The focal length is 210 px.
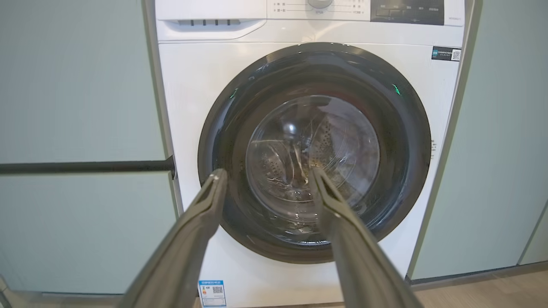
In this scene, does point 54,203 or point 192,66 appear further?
point 54,203

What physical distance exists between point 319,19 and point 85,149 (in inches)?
21.36

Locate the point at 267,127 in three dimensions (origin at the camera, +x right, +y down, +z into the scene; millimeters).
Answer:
(-12, -44, 447)

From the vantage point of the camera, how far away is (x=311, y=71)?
39.5 cm

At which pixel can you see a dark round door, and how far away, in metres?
[314,151], 0.479 metres

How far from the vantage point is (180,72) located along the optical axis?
0.39 metres

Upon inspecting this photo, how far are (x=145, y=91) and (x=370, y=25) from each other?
45.0 centimetres

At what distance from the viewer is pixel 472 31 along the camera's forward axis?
419mm

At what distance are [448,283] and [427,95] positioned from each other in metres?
0.71

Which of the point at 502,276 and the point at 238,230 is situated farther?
the point at 502,276

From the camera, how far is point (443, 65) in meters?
0.42

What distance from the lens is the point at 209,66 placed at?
0.39 m

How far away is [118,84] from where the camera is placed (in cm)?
39.9

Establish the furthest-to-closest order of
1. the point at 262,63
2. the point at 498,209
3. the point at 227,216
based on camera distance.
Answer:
the point at 498,209 → the point at 227,216 → the point at 262,63

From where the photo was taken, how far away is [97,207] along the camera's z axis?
48.2 cm

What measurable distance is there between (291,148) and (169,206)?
316 mm

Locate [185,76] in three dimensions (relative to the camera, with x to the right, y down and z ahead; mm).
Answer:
(-165, -137, 395)

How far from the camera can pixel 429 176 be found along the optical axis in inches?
19.56
